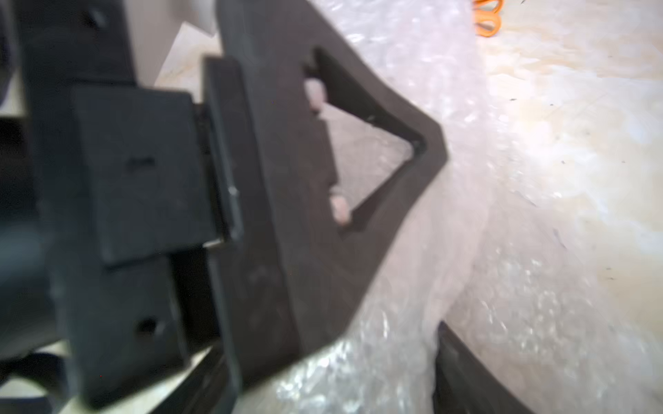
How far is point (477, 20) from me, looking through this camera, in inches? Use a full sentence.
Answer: In camera coordinates, point (477, 20) has a depth of 8.7 inches.
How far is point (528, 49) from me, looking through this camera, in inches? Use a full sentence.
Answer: In camera coordinates, point (528, 49) has a depth of 8.2 inches.
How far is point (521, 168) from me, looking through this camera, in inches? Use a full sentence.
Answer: In camera coordinates, point (521, 168) has a depth of 6.4 inches.
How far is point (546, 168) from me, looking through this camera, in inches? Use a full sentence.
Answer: In camera coordinates, point (546, 168) has a depth of 6.3 inches.
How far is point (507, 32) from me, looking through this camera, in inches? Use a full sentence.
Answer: In camera coordinates, point (507, 32) has a depth of 8.6 inches.
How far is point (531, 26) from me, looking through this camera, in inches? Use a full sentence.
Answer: In camera coordinates, point (531, 26) has a depth of 8.6 inches.
